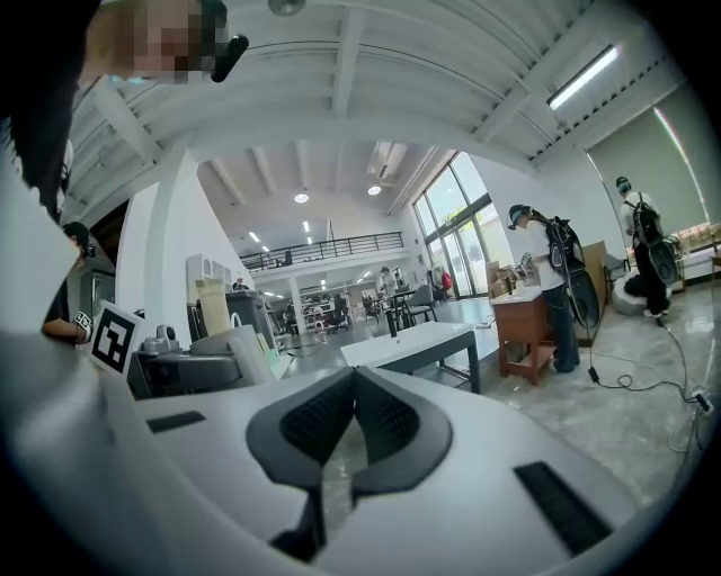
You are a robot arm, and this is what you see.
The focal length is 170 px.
**How far apart, point to point, are pixel (417,171) and pixel (323,208), in metres? Just the number.**
4.06

**From where the camera is, is pixel (417,171) the more distant one compared to pixel (323,208)?**
no

**Is pixel (204,258) in excess of 5m from the lens?**
no

**If I'm looking through this camera, how far away is pixel (274,208), in metres? Just the number.**
6.37

**Need to know the nearer one: pixel (499,350) or pixel (448,298).**
pixel (499,350)

**Is pixel (258,189) less than 4m away from where the picture was taken?**
no

